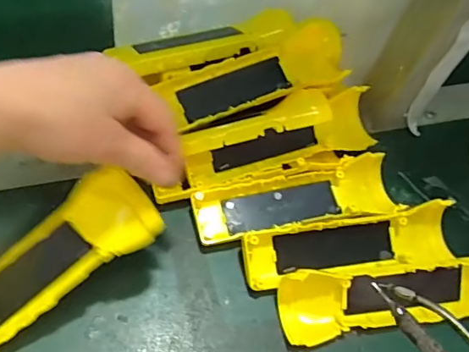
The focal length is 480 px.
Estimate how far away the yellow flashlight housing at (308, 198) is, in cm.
38.6
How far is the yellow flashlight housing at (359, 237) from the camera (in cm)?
36.3
